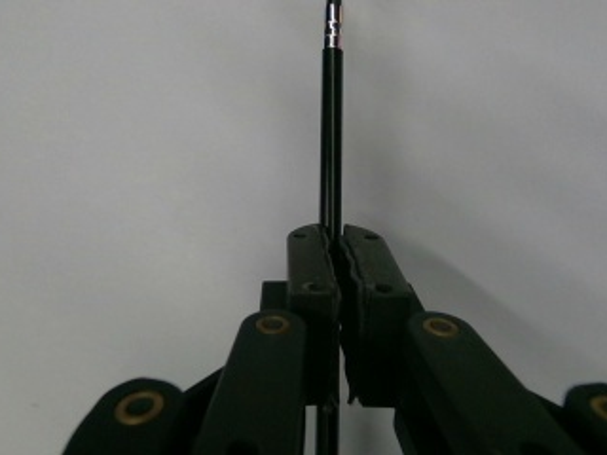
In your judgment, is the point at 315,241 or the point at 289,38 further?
the point at 289,38

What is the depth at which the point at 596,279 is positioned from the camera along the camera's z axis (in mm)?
119

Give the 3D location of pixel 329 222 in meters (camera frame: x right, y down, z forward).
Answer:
(0.006, -0.001, 0.101)

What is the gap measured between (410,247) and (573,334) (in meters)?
0.050

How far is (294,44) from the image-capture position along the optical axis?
0.146 meters

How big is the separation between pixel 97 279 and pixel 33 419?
0.048 metres

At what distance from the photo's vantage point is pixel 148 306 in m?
0.131

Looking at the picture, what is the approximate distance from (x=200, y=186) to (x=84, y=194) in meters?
0.043

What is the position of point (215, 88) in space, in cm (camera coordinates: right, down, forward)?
(-3.1, -5.0, 14.5)

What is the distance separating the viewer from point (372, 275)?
0.079 meters

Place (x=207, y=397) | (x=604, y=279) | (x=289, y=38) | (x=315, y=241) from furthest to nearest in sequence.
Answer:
1. (x=289, y=38)
2. (x=604, y=279)
3. (x=315, y=241)
4. (x=207, y=397)

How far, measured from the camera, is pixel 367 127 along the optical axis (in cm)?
13.6

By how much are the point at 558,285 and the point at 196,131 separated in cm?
12.3

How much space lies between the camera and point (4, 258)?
14.0cm

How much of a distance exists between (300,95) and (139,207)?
0.220 ft

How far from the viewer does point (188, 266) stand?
0.132 metres

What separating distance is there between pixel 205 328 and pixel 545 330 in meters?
0.099

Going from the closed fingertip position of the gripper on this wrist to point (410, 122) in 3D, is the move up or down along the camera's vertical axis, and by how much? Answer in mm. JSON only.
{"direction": "up", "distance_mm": 41}

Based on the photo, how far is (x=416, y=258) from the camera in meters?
0.125

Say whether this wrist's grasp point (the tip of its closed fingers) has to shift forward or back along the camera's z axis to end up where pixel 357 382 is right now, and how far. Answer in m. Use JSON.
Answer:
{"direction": "back", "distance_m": 0.036}

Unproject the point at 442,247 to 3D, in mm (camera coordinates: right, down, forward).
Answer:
(42, 6, 125)

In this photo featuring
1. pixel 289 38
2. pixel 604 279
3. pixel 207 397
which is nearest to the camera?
pixel 207 397

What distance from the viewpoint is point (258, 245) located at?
131mm

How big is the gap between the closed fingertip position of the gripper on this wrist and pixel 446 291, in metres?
0.040

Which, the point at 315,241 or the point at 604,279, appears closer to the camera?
the point at 315,241

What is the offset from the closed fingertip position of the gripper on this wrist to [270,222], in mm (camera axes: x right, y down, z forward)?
(-16, -8, 20)

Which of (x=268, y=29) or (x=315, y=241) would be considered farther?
(x=268, y=29)
